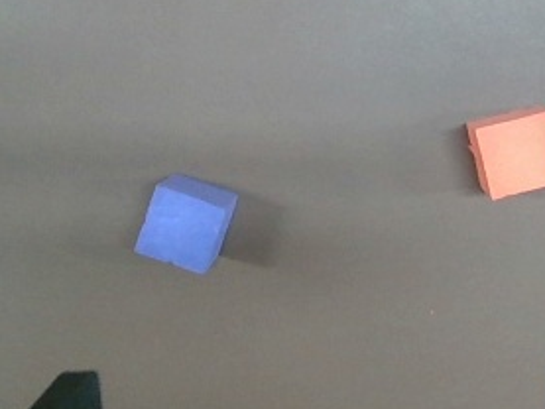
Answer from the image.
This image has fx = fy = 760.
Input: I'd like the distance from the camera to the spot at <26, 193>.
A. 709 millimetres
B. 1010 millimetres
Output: A
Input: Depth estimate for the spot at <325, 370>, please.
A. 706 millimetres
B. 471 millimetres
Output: A
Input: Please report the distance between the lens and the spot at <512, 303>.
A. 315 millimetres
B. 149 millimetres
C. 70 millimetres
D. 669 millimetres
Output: D
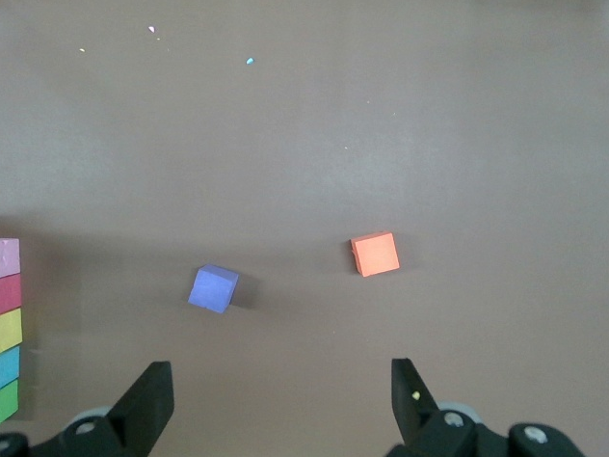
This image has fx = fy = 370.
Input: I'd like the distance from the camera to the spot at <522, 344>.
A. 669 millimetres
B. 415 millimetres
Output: A
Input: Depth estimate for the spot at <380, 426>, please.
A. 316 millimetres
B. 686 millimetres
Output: B
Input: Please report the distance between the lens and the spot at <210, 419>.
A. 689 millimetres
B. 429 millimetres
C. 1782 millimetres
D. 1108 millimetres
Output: A
